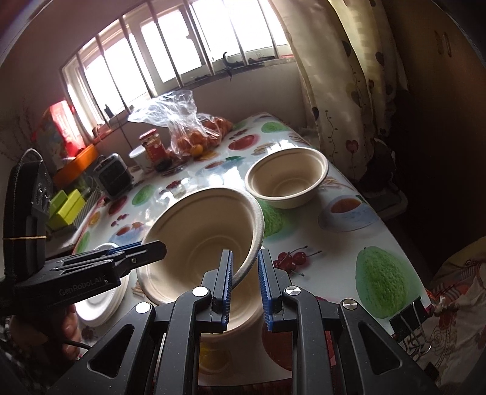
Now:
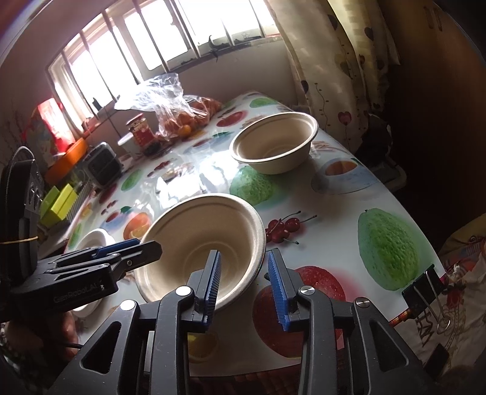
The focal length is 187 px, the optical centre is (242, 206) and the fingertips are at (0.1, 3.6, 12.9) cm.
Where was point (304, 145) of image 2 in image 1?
[315, 186]
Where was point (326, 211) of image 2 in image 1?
[329, 247]
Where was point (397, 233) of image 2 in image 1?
[390, 269]
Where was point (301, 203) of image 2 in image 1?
[308, 238]
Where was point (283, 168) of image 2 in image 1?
[293, 204]
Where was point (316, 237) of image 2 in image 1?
[319, 271]
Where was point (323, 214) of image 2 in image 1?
[327, 250]
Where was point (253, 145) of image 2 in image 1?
[266, 177]
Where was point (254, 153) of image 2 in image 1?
[266, 185]
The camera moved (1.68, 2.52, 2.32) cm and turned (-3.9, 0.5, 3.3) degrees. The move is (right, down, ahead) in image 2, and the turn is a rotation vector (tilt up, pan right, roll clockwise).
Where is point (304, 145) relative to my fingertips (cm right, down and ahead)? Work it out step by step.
Same point in image 1: (315, 186)
Lens distortion: too large to triangulate
Depth ≈ 20.2 cm
Right of the camera ≈ 7.3 cm
Down from the camera ≈ -7.1 cm
From the fingertips = (right, down, depth) - fingertips = (7.3, -7.1, 20.2) - (0.1, 3.6, 12.9) = (7.2, -10.7, 7.3) cm
Between the fingers? no
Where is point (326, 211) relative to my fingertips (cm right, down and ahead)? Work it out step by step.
Same point in image 1: (329, 247)
Lens distortion: too large to triangulate
Depth ≈ 19.3 cm
Right of the camera ≈ 9.3 cm
Down from the camera ≈ 0.5 cm
From the fingertips = (right, down, depth) - fingertips = (9.3, 0.5, 19.3) - (0.1, 3.6, 12.9) = (9.2, -3.1, 6.4) cm
Between the fingers? no
